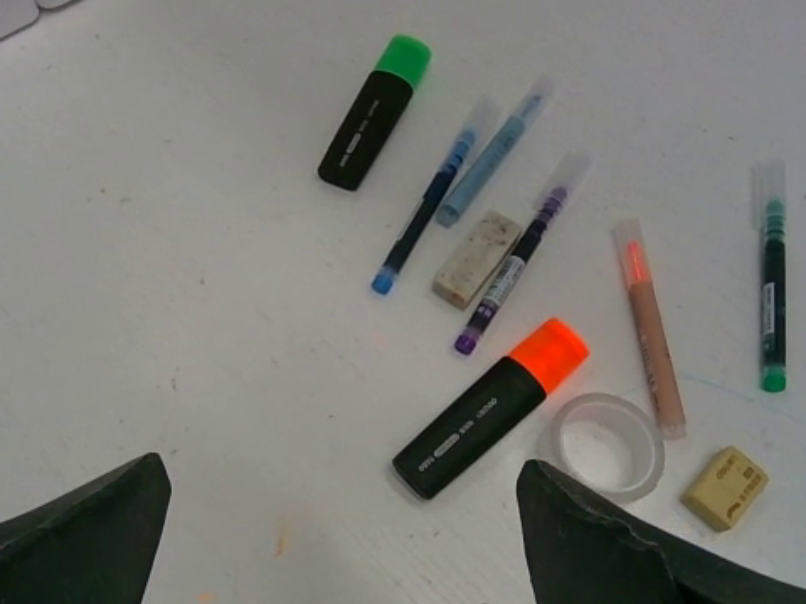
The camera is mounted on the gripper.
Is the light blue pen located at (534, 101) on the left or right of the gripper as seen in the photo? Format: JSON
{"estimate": "right"}
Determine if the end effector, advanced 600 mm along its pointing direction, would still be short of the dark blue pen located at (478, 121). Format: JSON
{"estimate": false}
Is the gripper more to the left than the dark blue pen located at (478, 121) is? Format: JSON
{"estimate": true}
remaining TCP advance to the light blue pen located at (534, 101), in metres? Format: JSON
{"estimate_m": 0.295}
